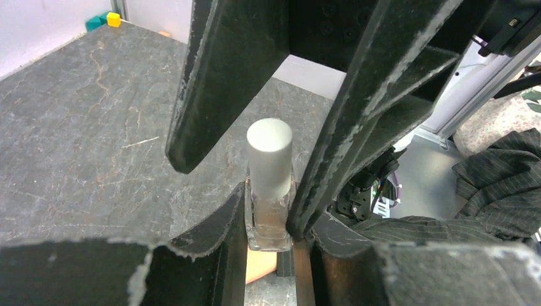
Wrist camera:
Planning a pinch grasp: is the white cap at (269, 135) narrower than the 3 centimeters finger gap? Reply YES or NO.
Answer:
YES
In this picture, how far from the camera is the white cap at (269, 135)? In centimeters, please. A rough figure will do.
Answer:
9 centimeters
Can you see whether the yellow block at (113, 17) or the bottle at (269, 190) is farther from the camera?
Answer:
the yellow block
